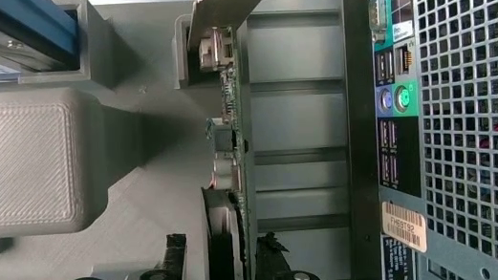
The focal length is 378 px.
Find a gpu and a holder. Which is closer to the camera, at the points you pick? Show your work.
Gpu: pixel (235, 118), depth ≈ 13.7 cm
Holder: pixel (15, 157), depth ≈ 7.0 cm
Compare the depths: 7.0 < 13.7
Answer: holder
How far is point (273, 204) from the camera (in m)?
0.219
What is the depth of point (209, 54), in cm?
14.9
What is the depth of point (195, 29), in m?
0.128
